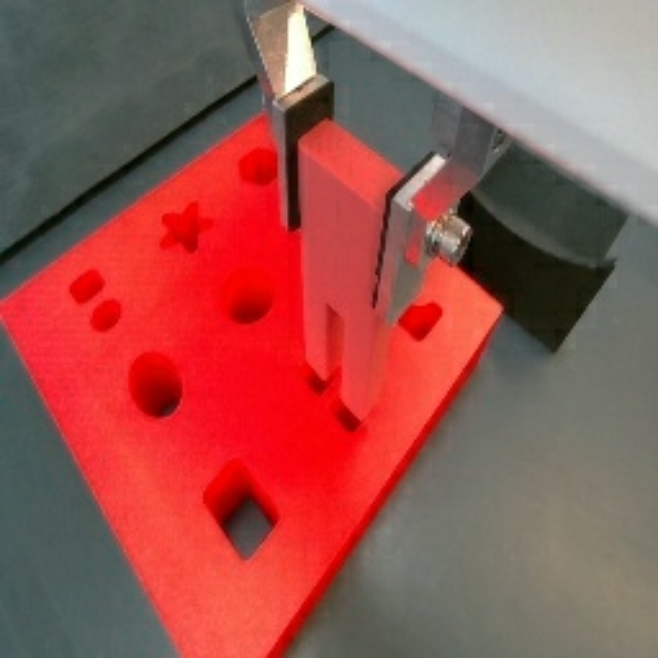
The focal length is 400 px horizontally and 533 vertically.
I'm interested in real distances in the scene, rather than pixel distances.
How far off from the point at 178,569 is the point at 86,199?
11.37 inches

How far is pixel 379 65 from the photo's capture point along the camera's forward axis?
463 millimetres

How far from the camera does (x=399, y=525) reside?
244 mm

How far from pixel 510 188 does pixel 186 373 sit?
301 millimetres

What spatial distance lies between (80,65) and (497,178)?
0.378 metres

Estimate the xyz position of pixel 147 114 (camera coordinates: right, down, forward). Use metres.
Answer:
(-0.167, -0.157, 0.384)

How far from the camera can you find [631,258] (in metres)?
0.346

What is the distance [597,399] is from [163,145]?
0.411 m

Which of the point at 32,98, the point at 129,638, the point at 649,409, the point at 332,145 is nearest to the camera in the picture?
the point at 332,145

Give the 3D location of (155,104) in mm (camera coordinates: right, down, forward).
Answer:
(-161, -166, 387)

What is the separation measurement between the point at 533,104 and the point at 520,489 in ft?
0.769

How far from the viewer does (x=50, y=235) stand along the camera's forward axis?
34.4 centimetres

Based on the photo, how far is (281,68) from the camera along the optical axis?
0.122m

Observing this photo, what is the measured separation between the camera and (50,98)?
13.35 inches

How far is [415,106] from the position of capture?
1.413 feet

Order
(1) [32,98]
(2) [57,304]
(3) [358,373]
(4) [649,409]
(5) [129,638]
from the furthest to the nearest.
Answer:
(1) [32,98] > (4) [649,409] > (2) [57,304] > (5) [129,638] > (3) [358,373]

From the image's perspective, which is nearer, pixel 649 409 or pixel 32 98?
pixel 649 409

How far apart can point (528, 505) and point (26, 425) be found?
331mm

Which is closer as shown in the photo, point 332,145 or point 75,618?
point 332,145

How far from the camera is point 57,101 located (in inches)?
13.47

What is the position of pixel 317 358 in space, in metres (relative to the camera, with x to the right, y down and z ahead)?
(-0.002, 0.010, 0.193)

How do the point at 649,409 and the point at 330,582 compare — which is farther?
the point at 649,409

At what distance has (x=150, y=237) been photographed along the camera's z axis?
0.275m
